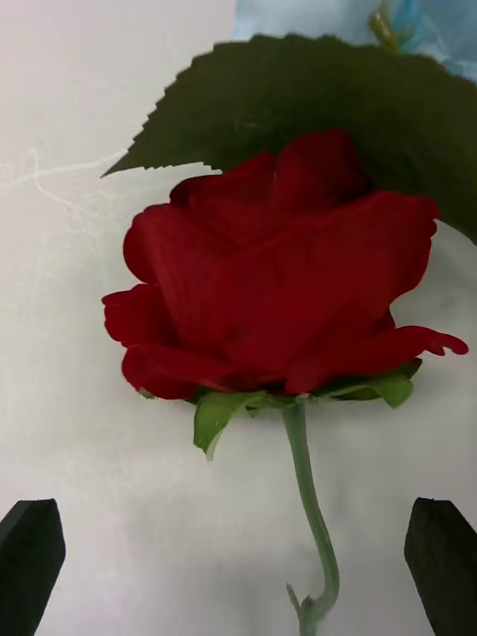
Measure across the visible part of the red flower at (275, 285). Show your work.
Real size: about 5.8 cm
Opposite edges: (245, 162), (302, 392)
Size in pixels = sqrt((302 - 245)^2 + (392 - 162)^2) = 237 px
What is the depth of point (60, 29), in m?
0.15
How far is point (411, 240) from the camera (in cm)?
9.0
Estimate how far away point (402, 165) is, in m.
0.10
